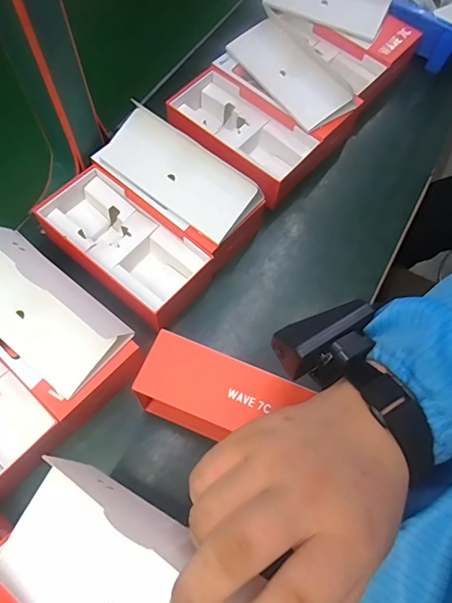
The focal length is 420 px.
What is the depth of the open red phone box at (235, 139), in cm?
54.4
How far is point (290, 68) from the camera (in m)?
0.524
